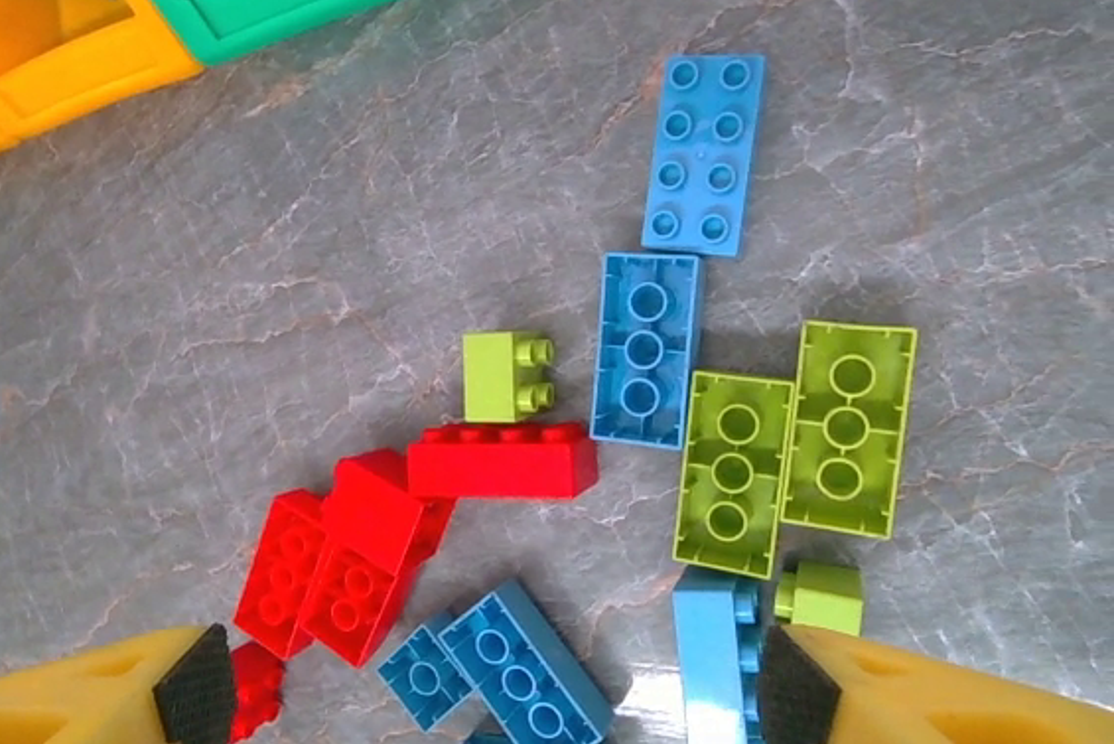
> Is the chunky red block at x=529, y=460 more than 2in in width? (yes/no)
No.
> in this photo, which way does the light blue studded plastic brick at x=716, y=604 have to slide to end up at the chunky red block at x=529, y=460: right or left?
left
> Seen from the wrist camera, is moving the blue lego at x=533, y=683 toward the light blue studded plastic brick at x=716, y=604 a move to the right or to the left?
right
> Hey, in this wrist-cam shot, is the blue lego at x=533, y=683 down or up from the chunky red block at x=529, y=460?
down
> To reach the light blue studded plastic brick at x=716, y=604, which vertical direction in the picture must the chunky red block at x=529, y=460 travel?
down
